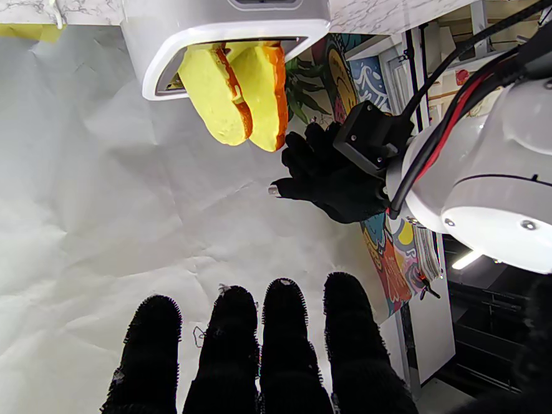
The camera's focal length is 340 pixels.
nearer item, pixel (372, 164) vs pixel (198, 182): pixel (372, 164)
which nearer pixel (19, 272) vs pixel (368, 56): pixel (19, 272)
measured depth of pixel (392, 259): 1286 millimetres
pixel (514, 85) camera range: 169 millimetres
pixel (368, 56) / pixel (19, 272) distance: 1312 millimetres
